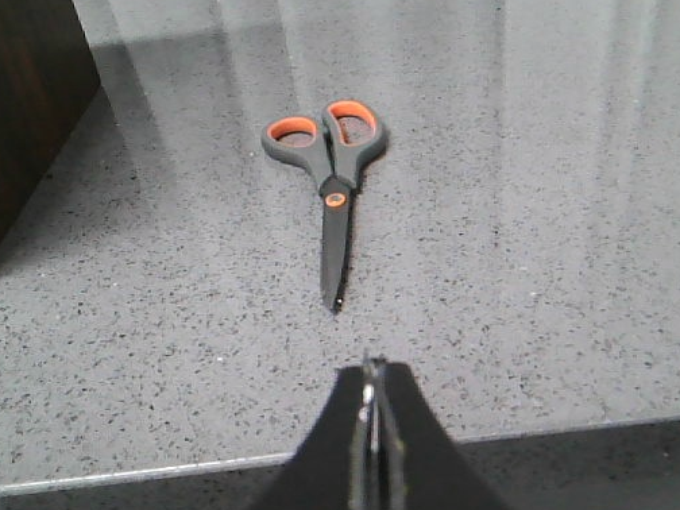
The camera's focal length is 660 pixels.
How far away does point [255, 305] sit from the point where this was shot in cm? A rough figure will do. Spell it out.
thirty-two centimetres
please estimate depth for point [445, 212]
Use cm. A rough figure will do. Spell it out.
thirty-seven centimetres
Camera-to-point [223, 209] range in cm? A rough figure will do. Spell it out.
thirty-nine centimetres
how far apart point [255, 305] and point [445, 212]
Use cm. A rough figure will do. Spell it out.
twelve centimetres
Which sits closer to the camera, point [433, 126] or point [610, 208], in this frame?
point [610, 208]
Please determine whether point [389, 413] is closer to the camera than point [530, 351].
yes
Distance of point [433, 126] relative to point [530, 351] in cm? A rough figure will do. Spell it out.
twenty-one centimetres
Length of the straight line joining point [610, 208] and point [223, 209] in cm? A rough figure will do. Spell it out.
twenty-two centimetres
